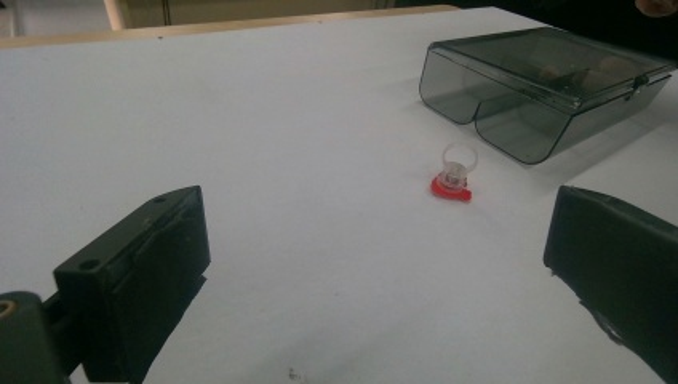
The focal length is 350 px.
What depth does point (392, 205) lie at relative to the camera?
0.194 meters

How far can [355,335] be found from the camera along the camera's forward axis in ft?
0.437

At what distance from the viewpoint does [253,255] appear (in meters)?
0.157

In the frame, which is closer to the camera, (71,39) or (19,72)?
(19,72)

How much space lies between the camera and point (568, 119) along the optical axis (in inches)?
8.38

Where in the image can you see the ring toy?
[453,181]

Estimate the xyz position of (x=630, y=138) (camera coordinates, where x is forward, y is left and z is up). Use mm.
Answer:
(291, -247, 45)

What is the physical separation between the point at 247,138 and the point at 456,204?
139 mm

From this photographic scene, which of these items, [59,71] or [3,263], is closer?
[3,263]

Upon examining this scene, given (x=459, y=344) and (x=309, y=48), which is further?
(x=309, y=48)

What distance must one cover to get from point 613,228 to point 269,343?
0.110 m

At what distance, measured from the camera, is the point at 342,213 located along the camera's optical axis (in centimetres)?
18.5

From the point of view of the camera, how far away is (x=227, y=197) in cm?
18.4

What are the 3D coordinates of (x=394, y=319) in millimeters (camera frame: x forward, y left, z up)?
(140, -22, -51)

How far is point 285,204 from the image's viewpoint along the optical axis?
0.186 meters

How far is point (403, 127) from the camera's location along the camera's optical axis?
0.267 meters

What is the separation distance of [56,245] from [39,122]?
0.386 feet

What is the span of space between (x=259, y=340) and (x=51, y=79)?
0.898 feet
